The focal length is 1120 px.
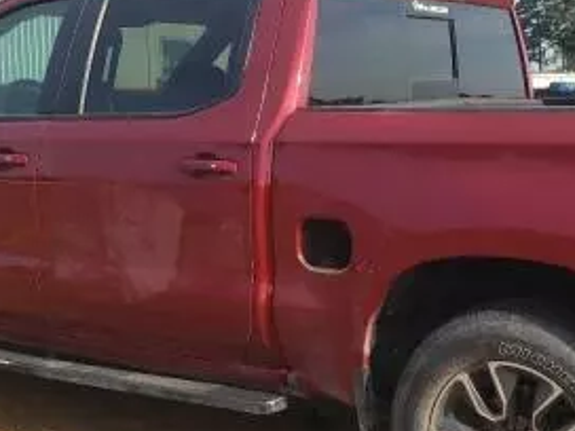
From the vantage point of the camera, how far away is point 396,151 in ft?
11.2

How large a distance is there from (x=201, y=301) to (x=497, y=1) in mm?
2069

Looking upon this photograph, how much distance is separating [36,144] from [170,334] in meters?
0.94

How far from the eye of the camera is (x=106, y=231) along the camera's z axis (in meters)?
4.23

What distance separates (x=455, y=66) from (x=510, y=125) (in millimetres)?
1536

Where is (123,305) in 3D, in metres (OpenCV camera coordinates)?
(-0.59, 0.33, 4.23)

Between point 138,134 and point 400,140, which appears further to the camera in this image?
point 138,134

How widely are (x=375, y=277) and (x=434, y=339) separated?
27 centimetres

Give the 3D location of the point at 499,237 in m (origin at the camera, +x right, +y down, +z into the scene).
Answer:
(0.61, 0.06, 3.18)

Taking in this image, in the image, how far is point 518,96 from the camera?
517cm

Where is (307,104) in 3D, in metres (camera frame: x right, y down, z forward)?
(0.07, -0.38, 3.84)

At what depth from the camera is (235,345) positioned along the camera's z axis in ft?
13.0

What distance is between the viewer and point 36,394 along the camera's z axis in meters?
5.55

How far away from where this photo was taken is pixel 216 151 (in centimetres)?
386

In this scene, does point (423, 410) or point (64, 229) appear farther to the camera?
point (64, 229)

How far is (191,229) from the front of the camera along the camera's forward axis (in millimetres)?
3941

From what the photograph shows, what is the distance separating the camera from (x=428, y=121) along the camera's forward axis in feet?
11.0

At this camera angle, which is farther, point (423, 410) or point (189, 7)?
point (189, 7)

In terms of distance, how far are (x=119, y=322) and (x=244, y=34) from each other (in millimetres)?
1173

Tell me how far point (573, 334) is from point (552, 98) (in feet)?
5.54

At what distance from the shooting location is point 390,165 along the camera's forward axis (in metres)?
3.42
